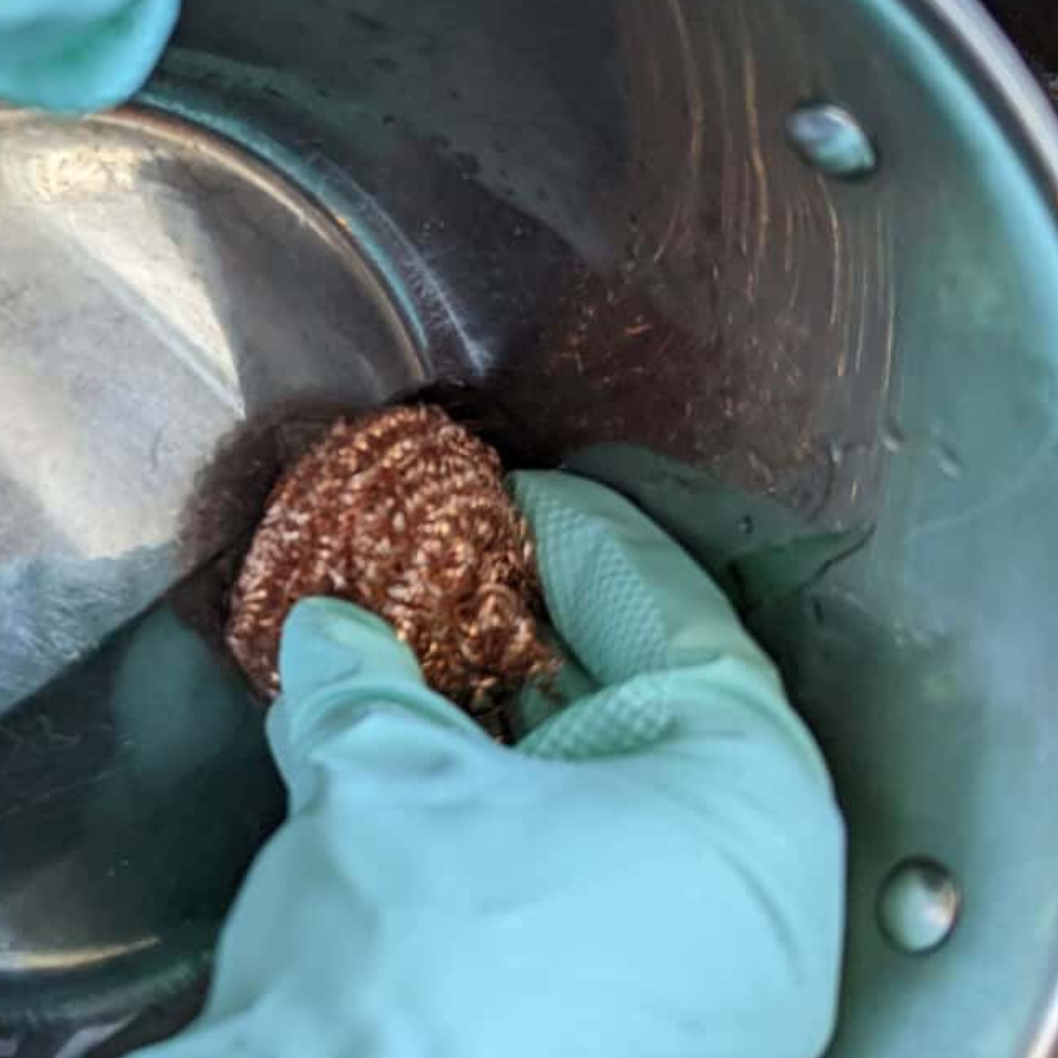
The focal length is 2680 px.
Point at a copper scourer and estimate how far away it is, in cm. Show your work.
Location: (403, 557)
Edge pixels: (275, 492), (559, 649)
Size in pixels = sqrt((559 - 275)^2 + (649 - 492)^2) = 325 px
Physical size: about 6.7 cm
Distance = focal length * physical size / size in pixels = 2680 * 6.7 / 325 = 55.2 cm
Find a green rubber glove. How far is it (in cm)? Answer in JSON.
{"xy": [436, 986], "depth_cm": 42.9}
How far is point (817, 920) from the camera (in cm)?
45.5
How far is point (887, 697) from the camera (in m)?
0.488
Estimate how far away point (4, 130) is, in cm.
60.5
